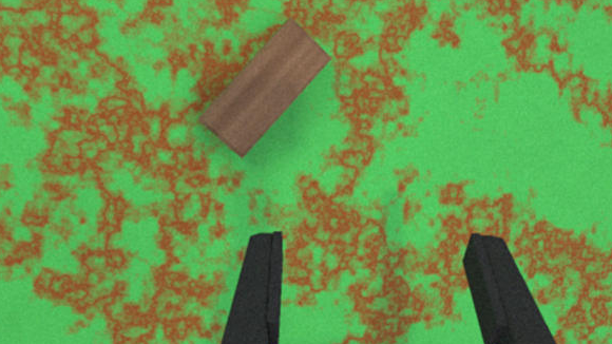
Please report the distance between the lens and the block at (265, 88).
19.8 cm
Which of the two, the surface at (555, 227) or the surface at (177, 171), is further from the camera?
the surface at (555, 227)
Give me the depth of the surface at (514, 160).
24.0 cm
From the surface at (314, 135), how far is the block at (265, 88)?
3.1 cm
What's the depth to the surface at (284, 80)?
19.9 cm
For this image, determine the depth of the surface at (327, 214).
22.3 cm
